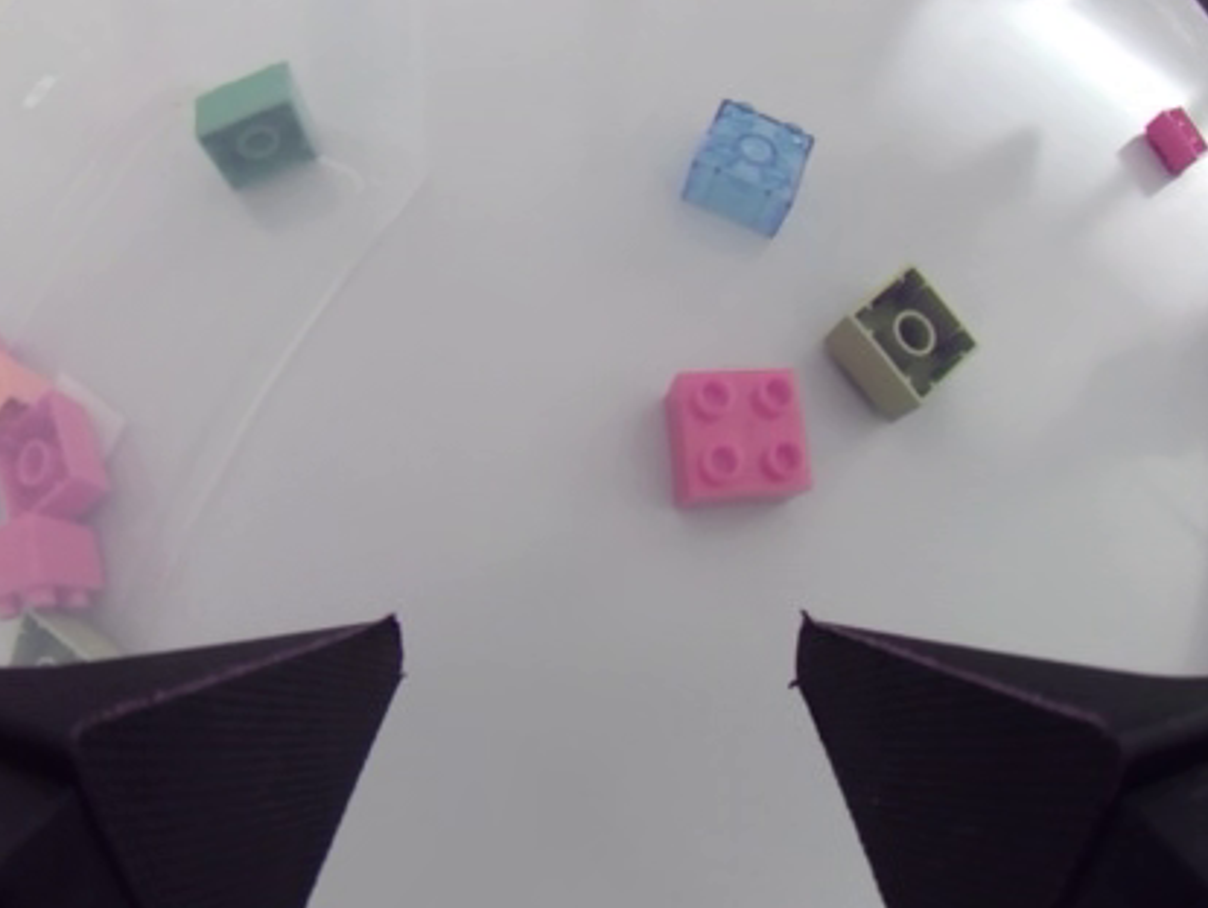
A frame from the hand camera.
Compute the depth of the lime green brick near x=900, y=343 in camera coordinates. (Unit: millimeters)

164 mm.

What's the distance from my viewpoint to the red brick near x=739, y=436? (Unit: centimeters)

16.0 cm.

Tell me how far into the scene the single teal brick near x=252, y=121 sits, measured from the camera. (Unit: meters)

0.164 m.

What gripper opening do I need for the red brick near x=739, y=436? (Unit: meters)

0.034 m.

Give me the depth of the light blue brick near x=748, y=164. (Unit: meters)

0.177 m.

